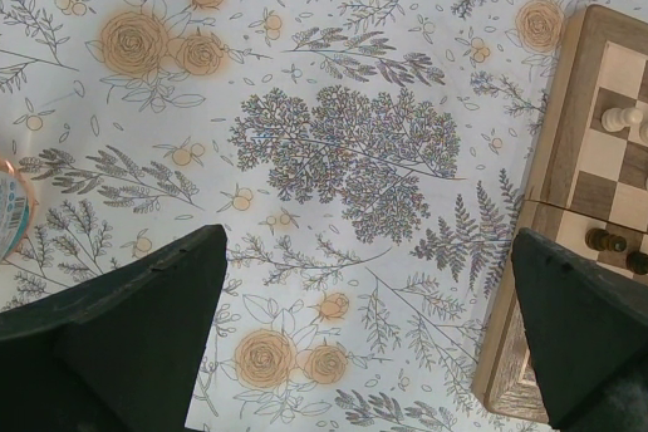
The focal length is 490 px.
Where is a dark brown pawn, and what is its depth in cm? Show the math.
Pixel: (600, 240)
Edges: (585, 238), (625, 241)
Size in the image = sqrt((625 - 585)^2 + (241 - 238)^2) = 40 px
Physical size: about 2.5 cm
Distance = focal length * physical size / size in the image = 490 * 2.5 / 40 = 30.6 cm
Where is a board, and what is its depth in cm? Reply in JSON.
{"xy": [619, 62], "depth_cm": 34.0}
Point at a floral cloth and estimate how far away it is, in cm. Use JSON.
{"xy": [302, 58], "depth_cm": 32.7}
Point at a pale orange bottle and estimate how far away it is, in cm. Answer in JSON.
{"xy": [0, 194], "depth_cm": 25.6}
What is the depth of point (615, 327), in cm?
8.6
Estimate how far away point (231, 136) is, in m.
0.32
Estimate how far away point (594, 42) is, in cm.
33.7
